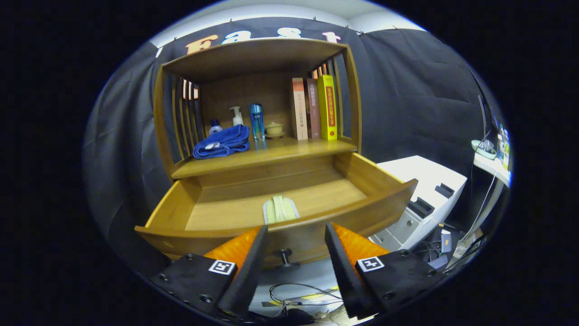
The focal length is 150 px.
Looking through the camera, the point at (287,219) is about 31.6 cm away.
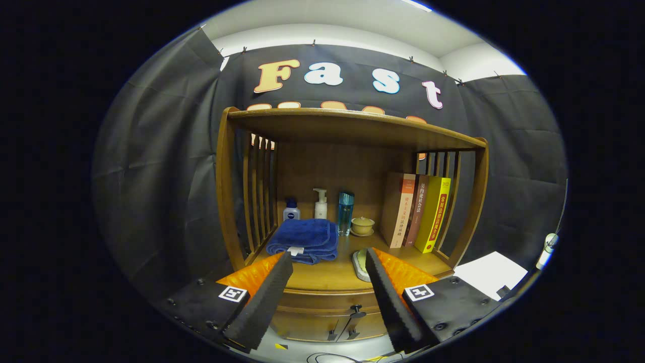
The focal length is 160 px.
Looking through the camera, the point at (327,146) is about 59.9 cm away.
